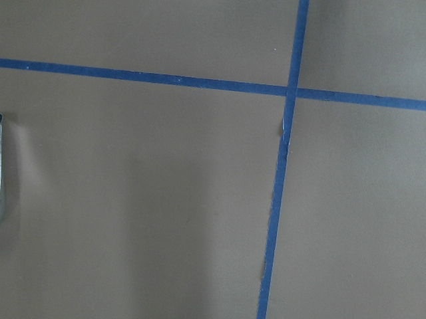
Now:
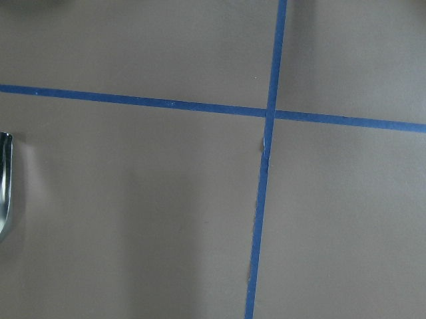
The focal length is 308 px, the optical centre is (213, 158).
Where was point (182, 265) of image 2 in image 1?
[189, 259]
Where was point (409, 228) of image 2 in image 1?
out of view
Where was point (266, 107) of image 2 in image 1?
[287, 85]
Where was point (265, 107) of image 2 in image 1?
[286, 84]
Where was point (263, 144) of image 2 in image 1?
[282, 127]
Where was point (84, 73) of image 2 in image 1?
[80, 44]
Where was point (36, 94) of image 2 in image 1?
[27, 68]
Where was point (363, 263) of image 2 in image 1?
[391, 262]
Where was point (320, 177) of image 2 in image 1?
[347, 165]
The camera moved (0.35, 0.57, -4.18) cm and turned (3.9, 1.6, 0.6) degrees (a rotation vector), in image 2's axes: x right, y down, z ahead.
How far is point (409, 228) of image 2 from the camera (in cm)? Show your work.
In image 1: out of view, so can't triangulate
Depth by eye ≈ 36.2 cm
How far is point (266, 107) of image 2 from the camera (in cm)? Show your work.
In image 1: (287, 85)
Lens distortion: small
Corrected for the turn = (287, 85) rotated by (-3.9, -1.6, -0.6) degrees = (276, 106)
Disparity in x = 276 − 266 = 10 px
Pixels from centre = 276 − 213 = 63 px
Depth = (focal length × move right − pixels from centre × move ahead) / disparity = (308 × 0.35 − 63 × (-4.18)) / 10 = (107.8 − (-263.34)) / 10 = 371.14 / 10 = 37.1 cm
